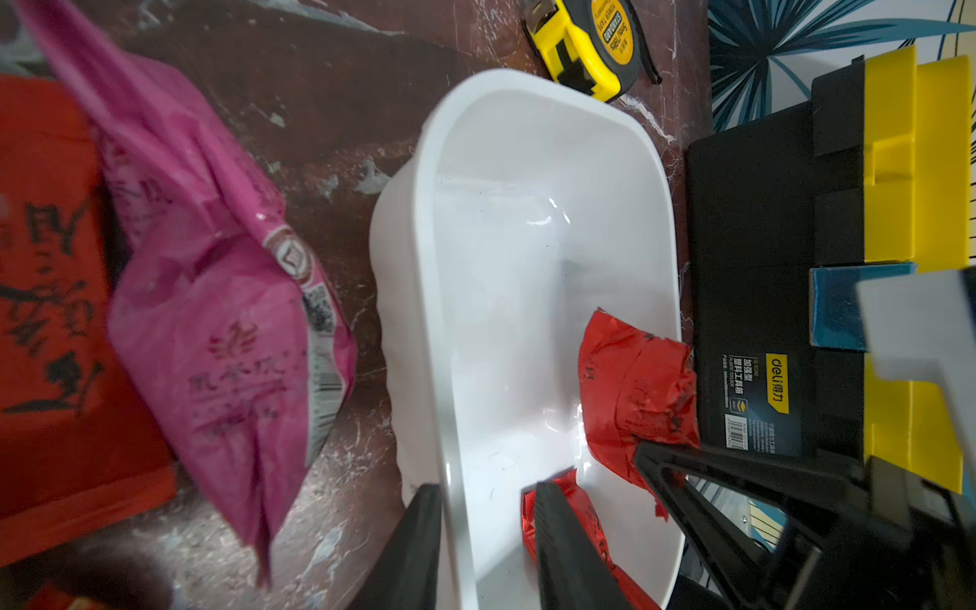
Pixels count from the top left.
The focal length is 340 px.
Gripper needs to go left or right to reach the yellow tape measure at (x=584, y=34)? Right.
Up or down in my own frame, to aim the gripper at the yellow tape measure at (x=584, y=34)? Up.
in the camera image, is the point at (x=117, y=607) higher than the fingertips No.
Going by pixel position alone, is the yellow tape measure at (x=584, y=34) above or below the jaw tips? Above.
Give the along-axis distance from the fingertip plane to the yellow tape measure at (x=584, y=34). About 18 centimeters.
